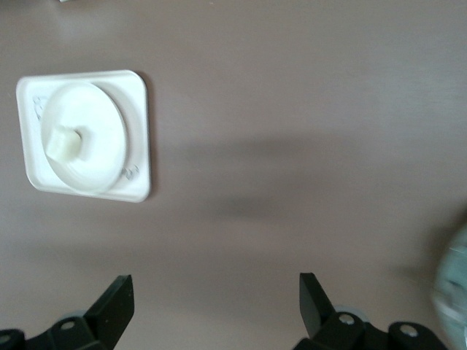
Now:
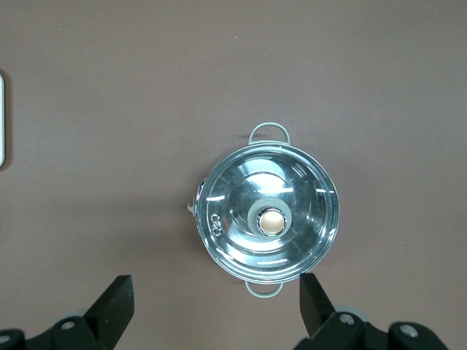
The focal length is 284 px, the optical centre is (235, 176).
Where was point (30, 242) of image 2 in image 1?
[180, 286]
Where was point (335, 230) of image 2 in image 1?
out of view
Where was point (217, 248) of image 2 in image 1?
out of view
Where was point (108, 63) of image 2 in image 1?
[279, 48]
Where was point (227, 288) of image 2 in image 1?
out of view
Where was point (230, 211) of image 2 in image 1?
out of view
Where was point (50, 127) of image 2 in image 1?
[200, 147]
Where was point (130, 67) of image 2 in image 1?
[315, 50]
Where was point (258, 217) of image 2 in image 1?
out of view
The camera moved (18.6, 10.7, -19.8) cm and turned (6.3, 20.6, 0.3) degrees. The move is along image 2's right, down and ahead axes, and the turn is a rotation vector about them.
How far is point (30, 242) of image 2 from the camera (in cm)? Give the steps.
In image 1: (180, 286)
Lens distortion: small
Without the rotation = (180, 286) rotated by (-6.3, -20.6, -0.3) degrees = (54, 346)
Parallax in y = 346 - 242 = 104 px
Pixels from centre = 346 - 176 = 170 px
Depth = (focal length * move down - pixels from centre * move ahead) / parallax = (284 * 10.7 - 170 * (-19.8)) / 104 = (3038.8 - (-3366)) / 104 = 6404.8 / 104 = 61.6 cm
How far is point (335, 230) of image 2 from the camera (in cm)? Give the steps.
In image 1: out of view, so can't triangulate
Depth ~ 47.9 cm
